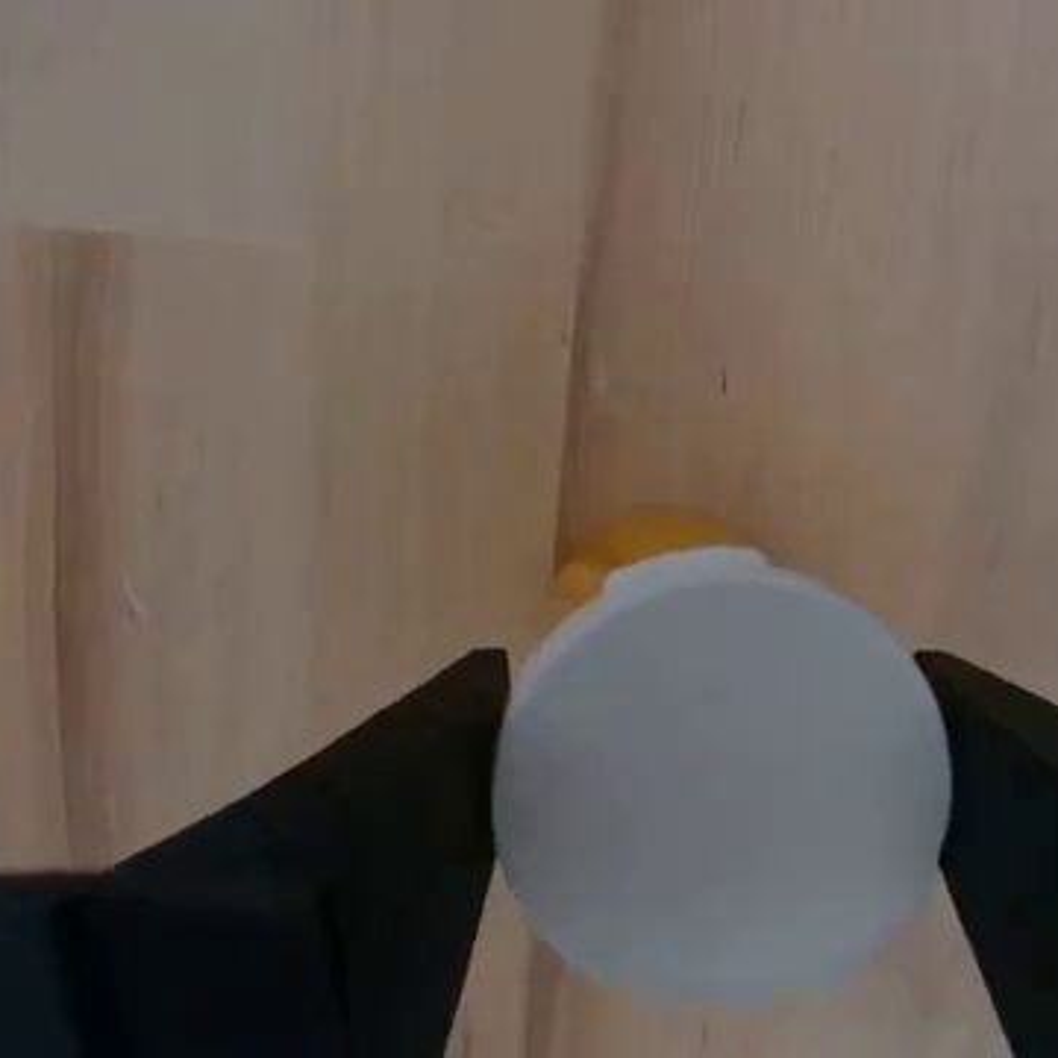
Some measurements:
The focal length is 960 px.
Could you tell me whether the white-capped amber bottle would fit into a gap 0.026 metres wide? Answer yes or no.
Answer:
No.
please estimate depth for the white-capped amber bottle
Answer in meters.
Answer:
0.089 metres.
